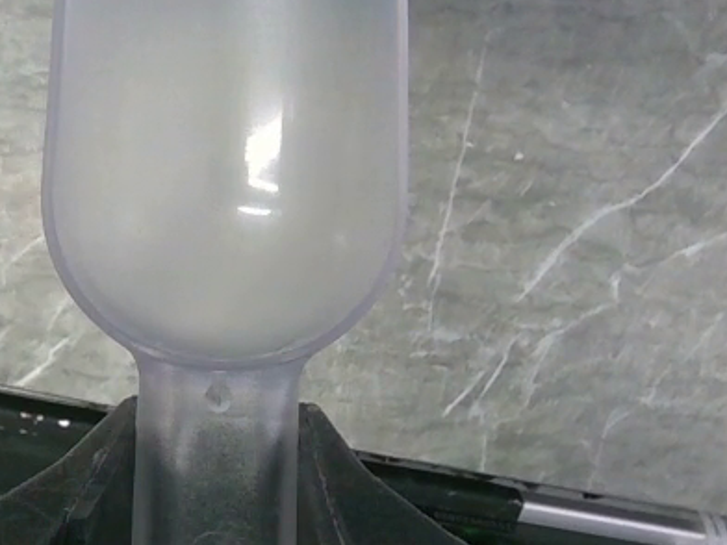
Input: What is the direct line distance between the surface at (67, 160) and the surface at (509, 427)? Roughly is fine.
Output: 25 cm
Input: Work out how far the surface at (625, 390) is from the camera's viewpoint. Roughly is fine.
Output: 33 cm
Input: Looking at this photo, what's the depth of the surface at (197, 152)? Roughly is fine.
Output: 12 cm
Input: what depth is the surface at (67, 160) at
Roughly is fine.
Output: 12 cm
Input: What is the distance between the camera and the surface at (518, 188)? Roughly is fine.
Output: 29 cm
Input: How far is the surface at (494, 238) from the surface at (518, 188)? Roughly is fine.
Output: 2 cm
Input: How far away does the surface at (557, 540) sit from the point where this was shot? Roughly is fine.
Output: 35 cm
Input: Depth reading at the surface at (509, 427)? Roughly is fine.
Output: 33 cm
